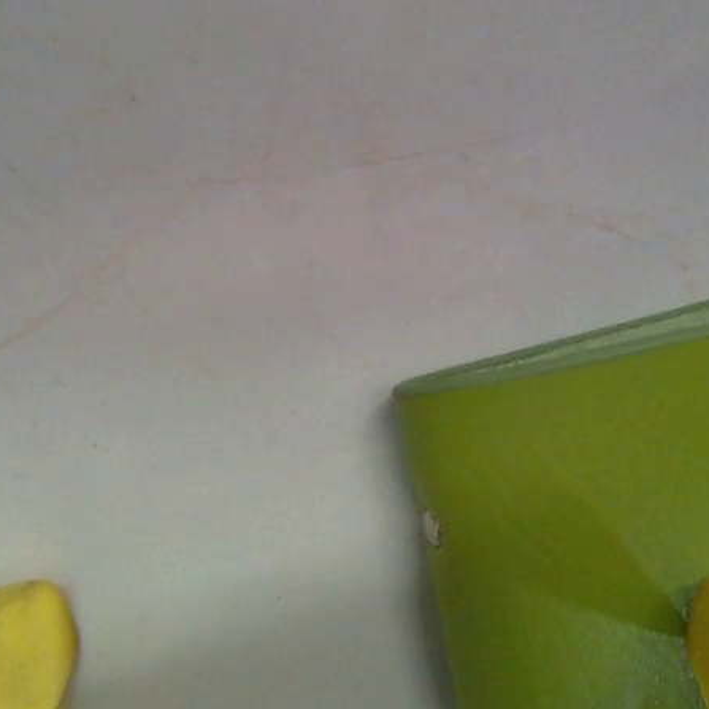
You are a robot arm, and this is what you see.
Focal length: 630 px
Sideways, where's the card holder at [617, 508] compared to the fingertips?
=> right by 4.0 centimetres
Estimate how much forward motion is left before the fingertips draw even with the card holder at [617, 508].
=> approx. 1.3 centimetres
In the end effector frame, what up/down move lines me up with the card holder at [617, 508]?
=> up by 0.9 centimetres
